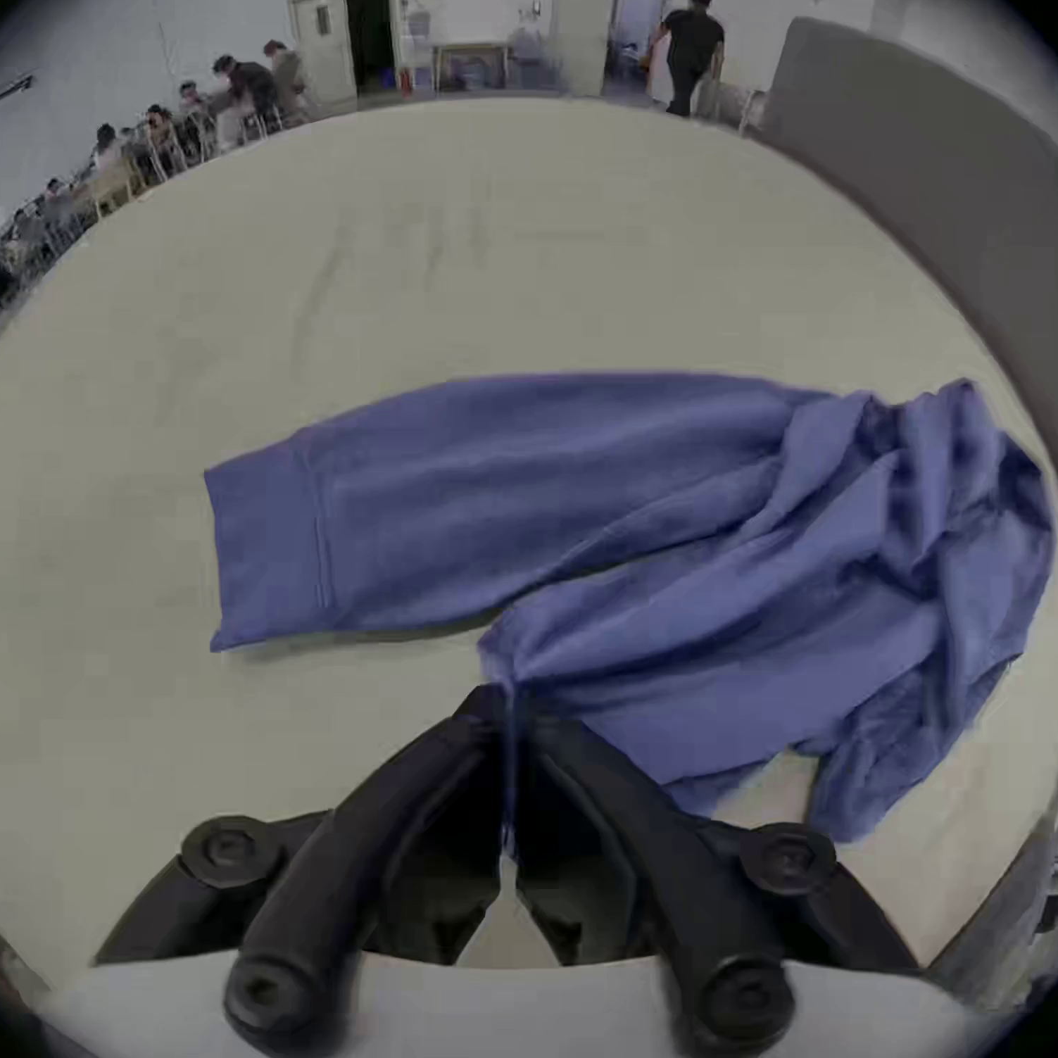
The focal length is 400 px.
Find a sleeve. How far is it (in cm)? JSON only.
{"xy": [422, 507], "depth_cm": 16.0}
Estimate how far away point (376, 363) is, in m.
0.187
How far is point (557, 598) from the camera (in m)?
0.152
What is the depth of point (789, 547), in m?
0.153
